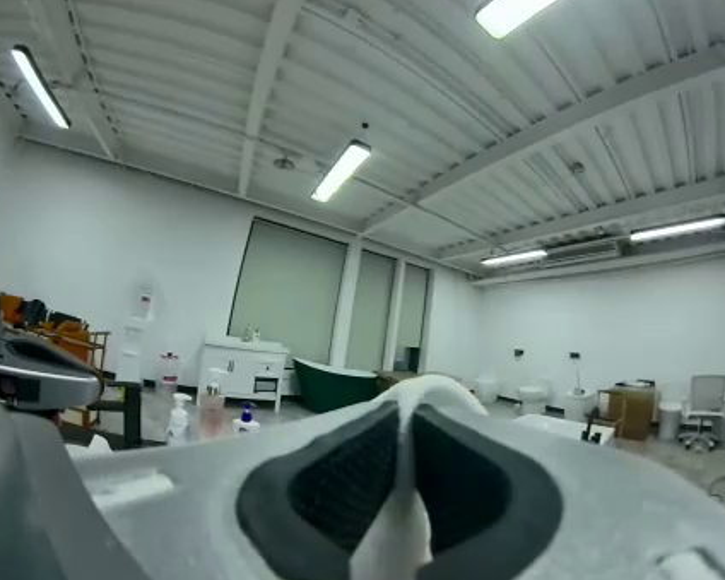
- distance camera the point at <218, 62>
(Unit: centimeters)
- Maybe 149.5cm.
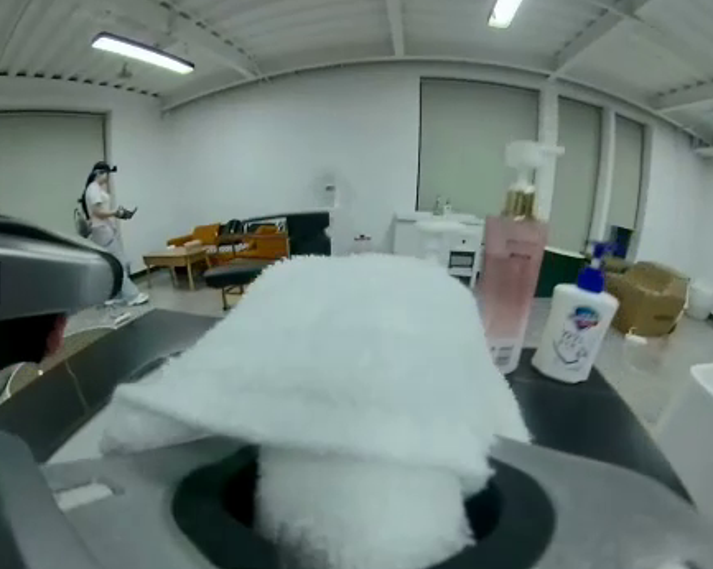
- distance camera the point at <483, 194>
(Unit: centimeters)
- Maybe 304.7cm.
